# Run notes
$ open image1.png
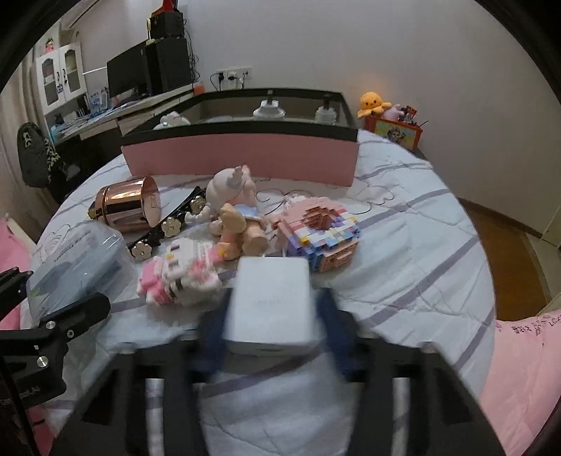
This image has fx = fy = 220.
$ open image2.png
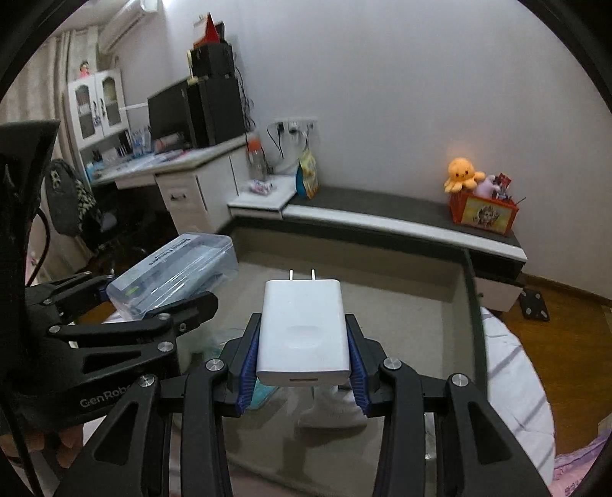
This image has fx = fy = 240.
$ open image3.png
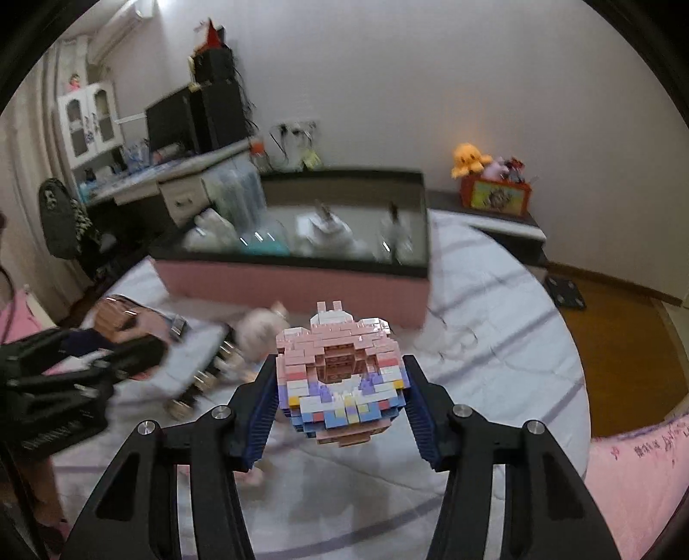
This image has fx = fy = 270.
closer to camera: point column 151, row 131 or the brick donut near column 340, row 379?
Going with the brick donut near column 340, row 379.
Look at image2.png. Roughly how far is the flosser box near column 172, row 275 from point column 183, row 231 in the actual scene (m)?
I'd say 1.141 meters.
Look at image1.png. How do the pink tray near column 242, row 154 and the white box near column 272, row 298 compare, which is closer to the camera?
The white box is closest.
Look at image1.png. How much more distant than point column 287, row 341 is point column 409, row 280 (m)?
Around 0.036 meters deeper.
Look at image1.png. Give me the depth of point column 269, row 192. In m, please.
It's about 0.184 meters away.
